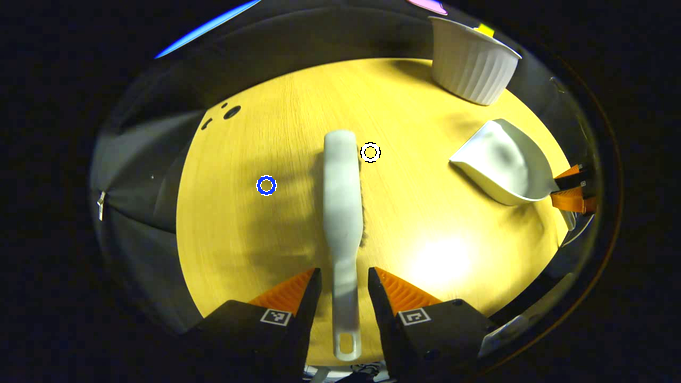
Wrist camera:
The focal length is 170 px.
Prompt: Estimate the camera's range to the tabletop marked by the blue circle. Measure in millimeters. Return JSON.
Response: {"result_mm": 200}

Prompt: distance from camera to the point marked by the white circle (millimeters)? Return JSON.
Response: {"result_mm": 198}

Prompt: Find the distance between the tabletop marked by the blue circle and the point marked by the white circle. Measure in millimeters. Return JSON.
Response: {"result_mm": 136}

